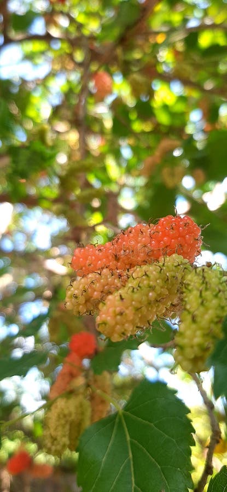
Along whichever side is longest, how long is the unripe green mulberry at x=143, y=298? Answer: About 0.9 inches
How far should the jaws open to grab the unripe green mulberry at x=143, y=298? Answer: About 0.5 inches
